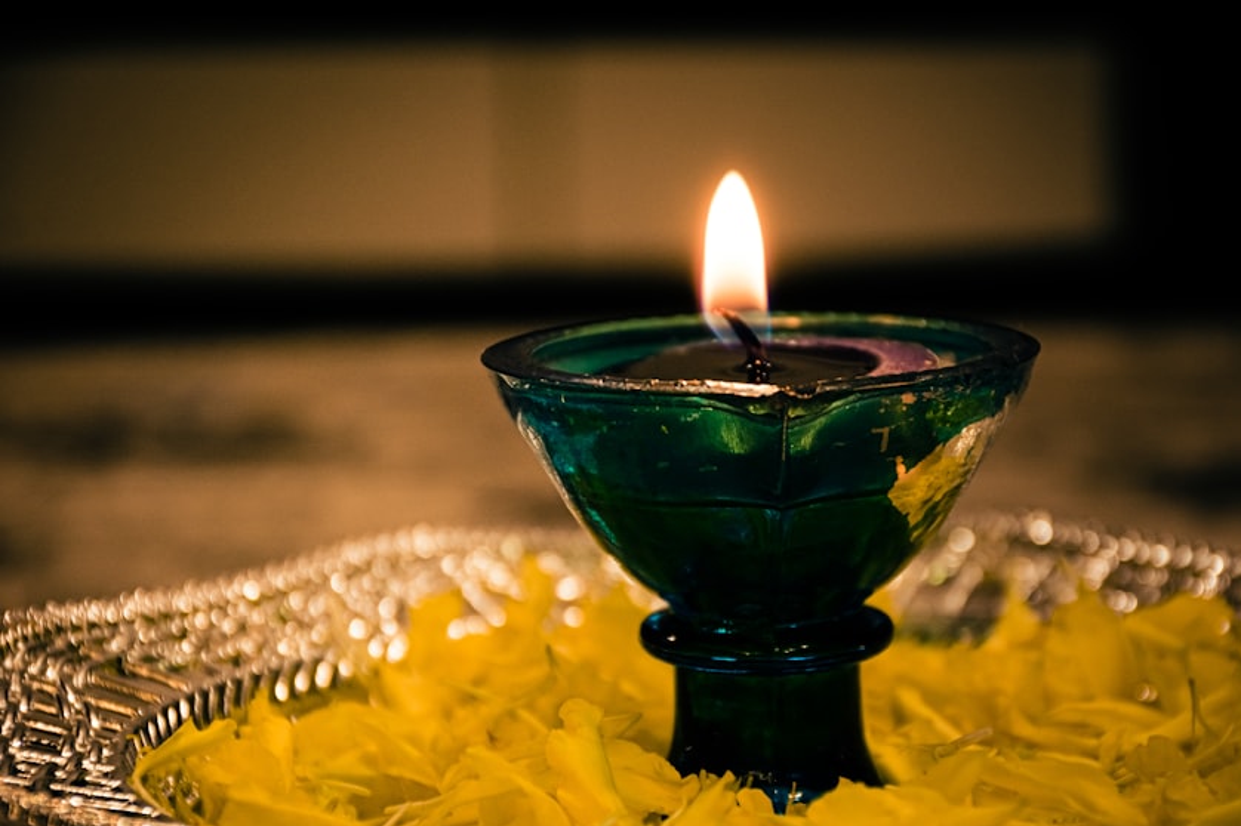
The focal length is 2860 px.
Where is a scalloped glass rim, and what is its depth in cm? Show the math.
Pixel: (646, 330)
Endpoints: (482, 357), (1037, 348)
Apparent size = √((1037 - 482)² + (357 - 348)²) = 555 px
Physical size ≈ 6.9 cm
Depth = focal length × physical size / apparent size = 2860 × 6.9 / 555 = 35.6 cm
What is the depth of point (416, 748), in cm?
35.3
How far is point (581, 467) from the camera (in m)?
0.33
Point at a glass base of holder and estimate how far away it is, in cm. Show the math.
Pixel: (770, 702)
Endpoints: (643, 643), (862, 717)
Apparent size = √((862 - 643)² + (717 - 643)²) = 231 px
Physical size ≈ 2.8 cm
Depth = focal length × physical size / apparent size = 2860 × 2.8 / 231 = 34.7 cm
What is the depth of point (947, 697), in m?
0.38
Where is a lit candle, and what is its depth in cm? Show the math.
Pixel: (763, 490)
Endpoints: (732, 175), (794, 797)
Apparent size = √((794 - 732)² + (797 - 175)²) = 625 px
Physical size ≈ 7.3 cm
Depth = focal length × physical size / apparent size = 2860 × 7.3 / 625 = 33.4 cm
